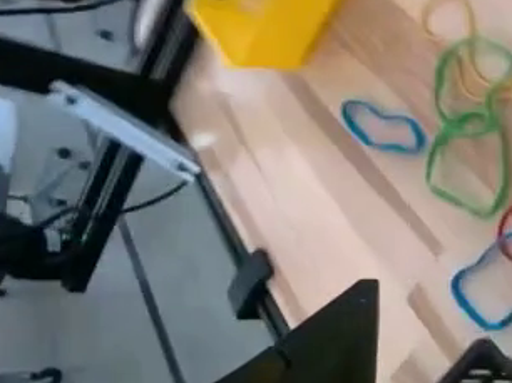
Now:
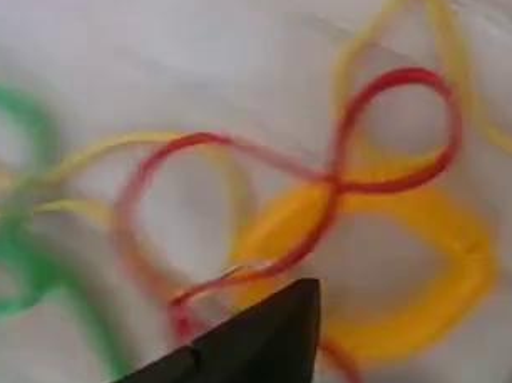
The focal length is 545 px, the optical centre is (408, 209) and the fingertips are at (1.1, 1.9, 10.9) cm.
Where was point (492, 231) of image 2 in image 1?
out of view
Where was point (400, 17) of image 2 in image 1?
out of view
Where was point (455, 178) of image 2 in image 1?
out of view
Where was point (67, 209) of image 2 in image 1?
[511, 98]
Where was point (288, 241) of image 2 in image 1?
out of view
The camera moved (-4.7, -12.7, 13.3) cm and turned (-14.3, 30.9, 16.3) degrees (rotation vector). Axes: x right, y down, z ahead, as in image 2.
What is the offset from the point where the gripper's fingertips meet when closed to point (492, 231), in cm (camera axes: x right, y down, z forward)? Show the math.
Match in image 1: out of view, so can't triangulate
Estimated depth: about 11.7 cm
Right of the camera = (x - centre x) * depth / focal length = (492 - 408) * 11.7 / 545 = 1.8 cm
Down from the camera = (y - centre y) * depth / focal length = (231 - 209) * 11.7 / 545 = 0.5 cm
From the fingertips = (right, down, depth) - fingertips = (1.8, 0.5, 11.7) - (1.1, 1.9, 10.9) = (0.7, -1.4, 0.8) cm
Is that point where the fingertips would close? maybe
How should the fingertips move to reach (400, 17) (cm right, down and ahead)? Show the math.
Match in image 1: out of view, so can't triangulate
Estimated depth: about 10.8 cm
Right of the camera = (x - centre x) * depth / focal length = (400 - 408) * 10.8 / 545 = -0.2 cm
Down from the camera = (y - centre y) * depth / focal length = (17 - 209) * 10.8 / 545 = -3.8 cm
From the fingertips = (right, down, depth) - fingertips = (-0.2, -3.8, 10.8) - (1.1, 1.9, 10.9) = (-1.3, -5.7, -0.1) cm
Is that point where the fingertips would close? no
